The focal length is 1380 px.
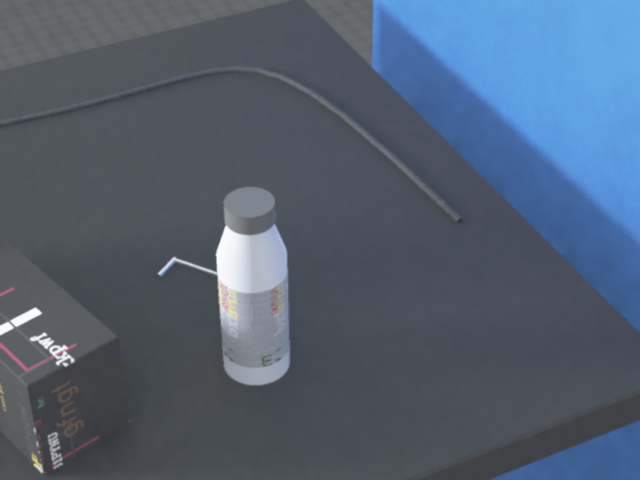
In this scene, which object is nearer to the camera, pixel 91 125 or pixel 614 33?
pixel 614 33

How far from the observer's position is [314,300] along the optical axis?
93.3cm

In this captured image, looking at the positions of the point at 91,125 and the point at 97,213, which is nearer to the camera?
the point at 97,213

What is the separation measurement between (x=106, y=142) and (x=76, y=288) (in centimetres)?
17.8

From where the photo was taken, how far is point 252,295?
823 mm

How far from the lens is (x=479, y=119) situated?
3.924ft

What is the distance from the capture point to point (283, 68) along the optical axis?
46.06 inches

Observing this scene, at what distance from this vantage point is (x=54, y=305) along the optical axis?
818 millimetres

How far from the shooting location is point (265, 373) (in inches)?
34.02

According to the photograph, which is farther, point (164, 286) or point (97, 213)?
point (97, 213)

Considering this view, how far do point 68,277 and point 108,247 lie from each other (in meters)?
0.041

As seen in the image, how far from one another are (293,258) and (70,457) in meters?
0.230

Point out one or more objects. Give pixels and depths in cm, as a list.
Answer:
- hex key (187, 265): 96.0 cm

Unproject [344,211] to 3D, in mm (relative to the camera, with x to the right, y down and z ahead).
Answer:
(18, -21, 1011)

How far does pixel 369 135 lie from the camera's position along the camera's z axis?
3.545 ft

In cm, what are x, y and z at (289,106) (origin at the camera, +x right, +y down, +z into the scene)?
(-2.5, -10.9, 112.3)

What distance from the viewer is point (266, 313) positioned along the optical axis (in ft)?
2.736

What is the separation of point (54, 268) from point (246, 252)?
0.209 m
